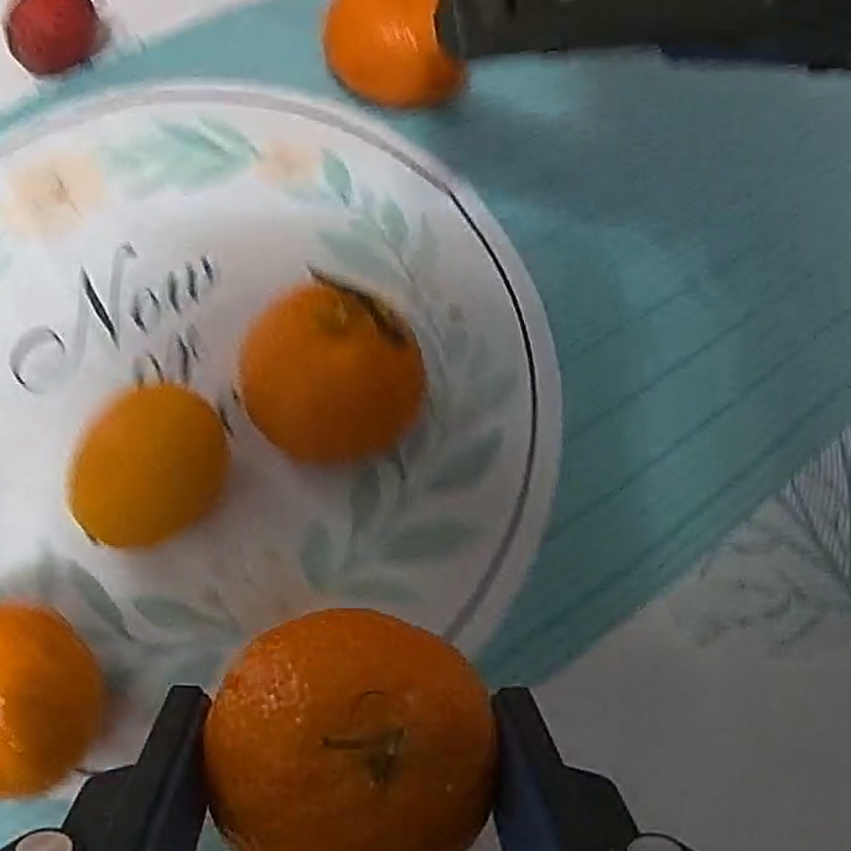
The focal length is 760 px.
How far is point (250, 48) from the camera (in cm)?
21.6
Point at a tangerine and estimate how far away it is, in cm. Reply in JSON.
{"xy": [349, 752], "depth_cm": 9.4}
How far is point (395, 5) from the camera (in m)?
0.179
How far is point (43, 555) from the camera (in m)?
0.168
